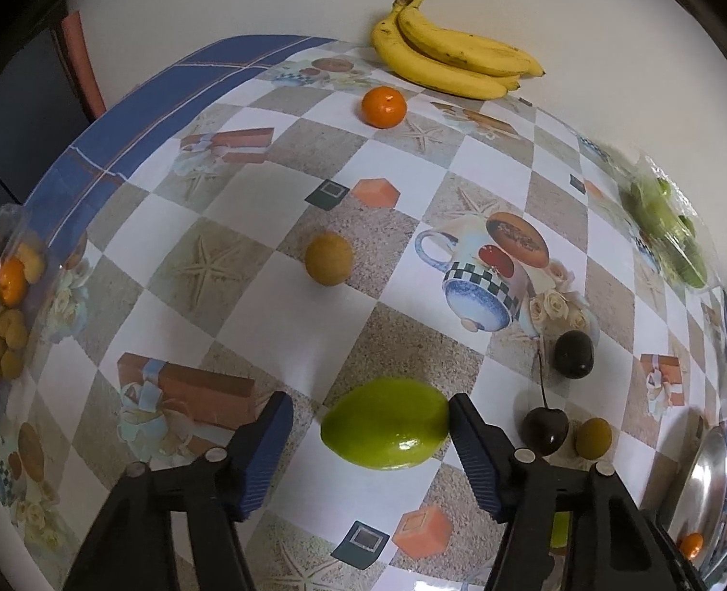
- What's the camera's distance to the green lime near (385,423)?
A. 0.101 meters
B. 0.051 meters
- A
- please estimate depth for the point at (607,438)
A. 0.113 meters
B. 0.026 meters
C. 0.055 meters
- A
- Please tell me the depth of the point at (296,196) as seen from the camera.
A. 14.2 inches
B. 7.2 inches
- B
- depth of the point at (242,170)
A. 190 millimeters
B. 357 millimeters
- A
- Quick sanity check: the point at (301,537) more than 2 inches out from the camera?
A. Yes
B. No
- A
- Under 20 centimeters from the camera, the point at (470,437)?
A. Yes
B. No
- A
